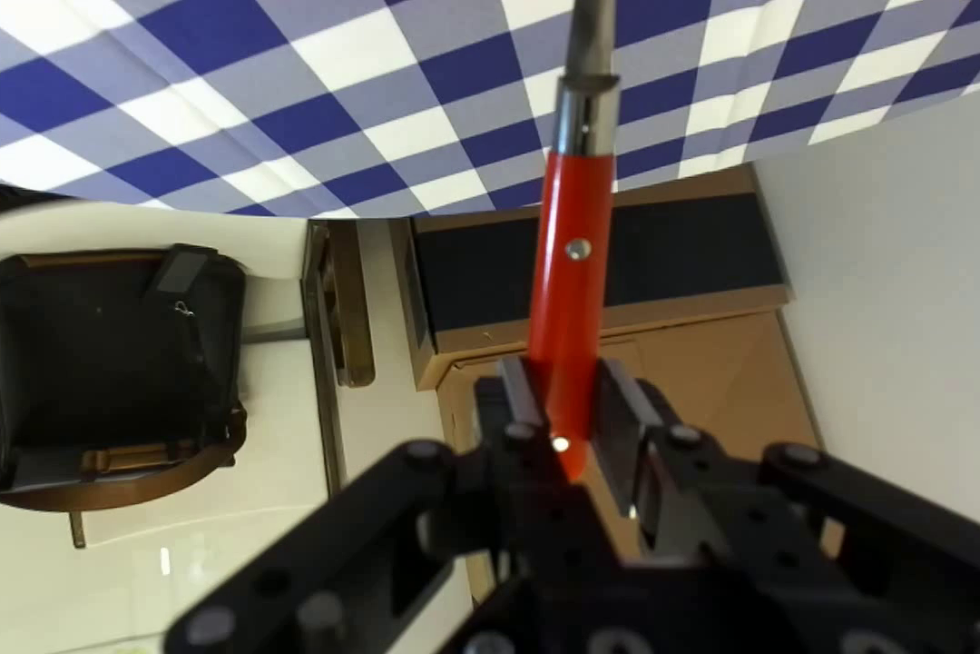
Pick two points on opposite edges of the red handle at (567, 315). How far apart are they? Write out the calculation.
Real size ≈ 1.6 cm
Endpoints: (531, 312), (600, 318)
Apparent size = √((600 - 531)² + (318 - 312)²) = 69 px
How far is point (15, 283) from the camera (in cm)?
80.7
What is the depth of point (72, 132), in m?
0.310
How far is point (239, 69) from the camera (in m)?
0.285
